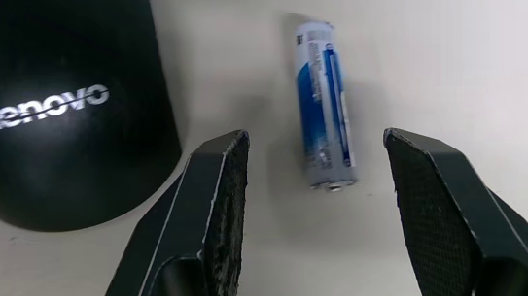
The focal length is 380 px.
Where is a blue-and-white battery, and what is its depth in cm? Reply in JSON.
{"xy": [325, 101], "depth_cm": 11.5}
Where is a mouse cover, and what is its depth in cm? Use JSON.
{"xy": [60, 53], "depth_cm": 9.4}
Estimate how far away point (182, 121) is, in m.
0.113
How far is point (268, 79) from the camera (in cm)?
12.3
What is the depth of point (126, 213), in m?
0.104
